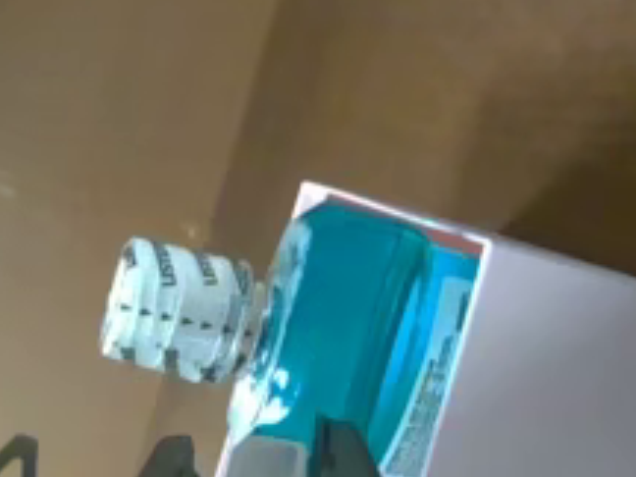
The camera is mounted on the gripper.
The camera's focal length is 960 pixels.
In this photo, does point (x=340, y=72) lie less than 60 cm from the point the shot was taken from?
No
distance from camera to point (x=354, y=298)?
25.0 cm
Pick the farther one: point (x=216, y=27) or point (x=354, y=36).
Point (x=216, y=27)
From where the camera stands, is point (x=128, y=198) or point (x=543, y=387) closer?
Point (x=543, y=387)
Looking at this photo, what's the depth of point (x=219, y=307)?
23.7 cm
